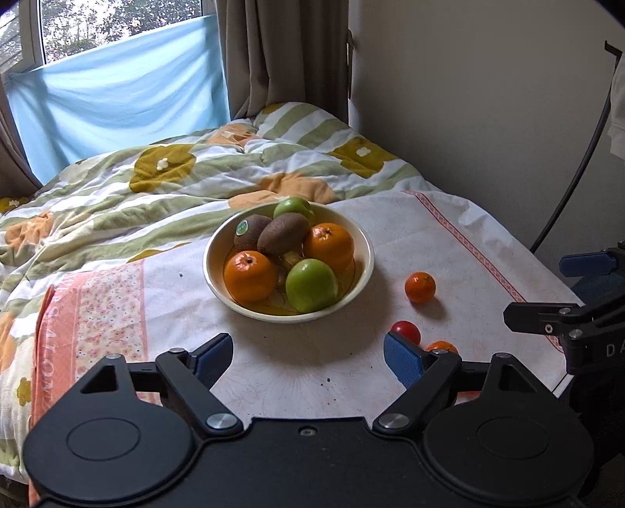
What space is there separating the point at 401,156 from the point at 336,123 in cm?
32.7

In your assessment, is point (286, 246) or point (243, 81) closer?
point (286, 246)

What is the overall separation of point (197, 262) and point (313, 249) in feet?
0.528

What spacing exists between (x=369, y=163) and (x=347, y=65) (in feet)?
2.370

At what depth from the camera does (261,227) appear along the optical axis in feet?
1.124

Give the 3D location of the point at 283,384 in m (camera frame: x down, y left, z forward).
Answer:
(0.106, 0.023, 0.258)

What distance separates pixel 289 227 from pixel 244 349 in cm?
13.6

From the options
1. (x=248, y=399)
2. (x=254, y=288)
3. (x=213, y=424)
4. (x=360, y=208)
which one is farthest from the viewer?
(x=360, y=208)

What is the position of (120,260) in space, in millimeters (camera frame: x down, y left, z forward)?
(-27, 477, 631)

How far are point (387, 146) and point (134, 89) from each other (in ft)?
4.142

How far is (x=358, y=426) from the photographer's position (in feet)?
0.200

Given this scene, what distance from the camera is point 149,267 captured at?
1.182ft

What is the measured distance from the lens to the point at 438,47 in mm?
718

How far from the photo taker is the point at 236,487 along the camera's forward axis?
0.042m

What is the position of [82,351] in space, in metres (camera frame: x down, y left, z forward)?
(0.097, 0.273, 0.264)

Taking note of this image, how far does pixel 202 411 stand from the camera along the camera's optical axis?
64mm

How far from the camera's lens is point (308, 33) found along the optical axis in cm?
102.0

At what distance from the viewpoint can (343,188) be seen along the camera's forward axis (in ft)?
2.622

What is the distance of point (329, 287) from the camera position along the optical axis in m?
0.286

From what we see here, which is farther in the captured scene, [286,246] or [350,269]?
[350,269]

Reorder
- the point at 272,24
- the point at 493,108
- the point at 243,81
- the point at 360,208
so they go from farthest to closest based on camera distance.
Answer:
the point at 243,81 > the point at 272,24 > the point at 493,108 > the point at 360,208

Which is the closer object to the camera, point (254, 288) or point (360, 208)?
point (254, 288)

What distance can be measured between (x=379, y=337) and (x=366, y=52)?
1.330m
